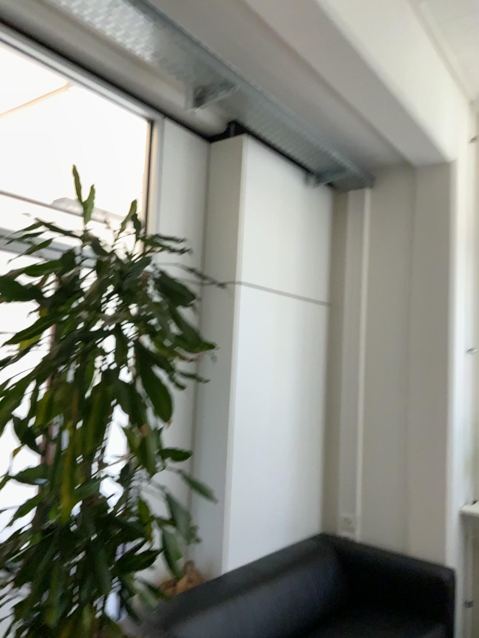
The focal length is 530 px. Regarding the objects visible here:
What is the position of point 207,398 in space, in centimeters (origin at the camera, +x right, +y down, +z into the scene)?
(-17, 46, 285)

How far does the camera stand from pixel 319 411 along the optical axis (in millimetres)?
3594

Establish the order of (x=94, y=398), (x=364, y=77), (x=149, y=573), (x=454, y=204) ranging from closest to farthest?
(x=94, y=398) < (x=364, y=77) < (x=149, y=573) < (x=454, y=204)

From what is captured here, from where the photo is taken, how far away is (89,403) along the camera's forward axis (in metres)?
1.55

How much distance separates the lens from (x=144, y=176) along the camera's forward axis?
9.05 ft

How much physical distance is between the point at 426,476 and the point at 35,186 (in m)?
3.74

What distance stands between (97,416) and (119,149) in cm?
322

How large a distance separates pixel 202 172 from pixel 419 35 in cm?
136

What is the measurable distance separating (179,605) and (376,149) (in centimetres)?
264

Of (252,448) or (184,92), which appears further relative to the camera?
(252,448)

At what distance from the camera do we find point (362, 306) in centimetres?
358

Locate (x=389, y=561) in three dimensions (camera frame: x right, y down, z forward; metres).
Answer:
(0.85, 1.40, 3.00)

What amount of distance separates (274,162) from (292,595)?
2420 millimetres

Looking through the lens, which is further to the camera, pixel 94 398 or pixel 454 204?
pixel 454 204

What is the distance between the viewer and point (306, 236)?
3.56 meters

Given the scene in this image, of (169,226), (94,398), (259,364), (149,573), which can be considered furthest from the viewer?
(259,364)

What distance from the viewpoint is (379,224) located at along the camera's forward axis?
3.57 meters

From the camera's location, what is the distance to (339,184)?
3.63 meters

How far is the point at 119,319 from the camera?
65.2 inches

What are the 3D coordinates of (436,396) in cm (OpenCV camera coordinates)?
(119, 51, 321)

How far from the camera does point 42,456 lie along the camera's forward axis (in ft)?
6.80

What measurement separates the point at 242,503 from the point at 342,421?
0.98 metres

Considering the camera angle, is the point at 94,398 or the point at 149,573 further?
the point at 149,573
